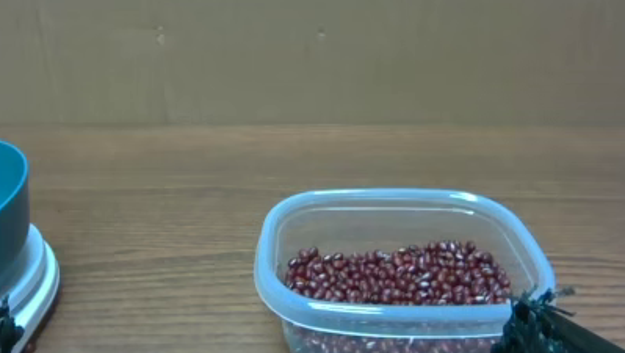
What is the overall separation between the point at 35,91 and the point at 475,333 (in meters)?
0.590

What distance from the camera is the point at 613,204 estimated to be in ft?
1.577

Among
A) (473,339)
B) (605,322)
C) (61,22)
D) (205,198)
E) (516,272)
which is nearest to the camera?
(473,339)

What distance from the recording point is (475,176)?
1.721 ft

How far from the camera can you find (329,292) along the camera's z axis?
325 mm

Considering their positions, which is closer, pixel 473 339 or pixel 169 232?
pixel 473 339

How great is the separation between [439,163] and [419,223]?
8.07 inches

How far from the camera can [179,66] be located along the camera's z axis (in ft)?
1.980

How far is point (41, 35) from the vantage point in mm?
581

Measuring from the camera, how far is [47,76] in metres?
0.606

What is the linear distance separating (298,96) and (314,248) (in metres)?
0.306

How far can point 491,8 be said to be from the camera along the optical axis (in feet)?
1.897

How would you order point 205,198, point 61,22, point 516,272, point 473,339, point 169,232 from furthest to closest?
point 61,22 → point 205,198 → point 169,232 → point 516,272 → point 473,339

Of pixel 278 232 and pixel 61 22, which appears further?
pixel 61 22

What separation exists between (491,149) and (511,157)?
25mm

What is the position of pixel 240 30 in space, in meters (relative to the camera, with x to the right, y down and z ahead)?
(-0.085, -0.172, 0.584)

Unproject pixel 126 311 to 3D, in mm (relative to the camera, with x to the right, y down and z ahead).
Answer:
(-131, 95, 353)

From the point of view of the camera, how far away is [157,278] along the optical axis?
38.3 centimetres

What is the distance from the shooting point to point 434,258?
13.71 inches

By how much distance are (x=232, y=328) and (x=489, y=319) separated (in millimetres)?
164

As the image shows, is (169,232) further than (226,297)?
Yes

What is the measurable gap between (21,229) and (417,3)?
0.463m

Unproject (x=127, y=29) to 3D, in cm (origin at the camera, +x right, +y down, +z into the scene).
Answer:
(-22.2, -17.7, 58.1)
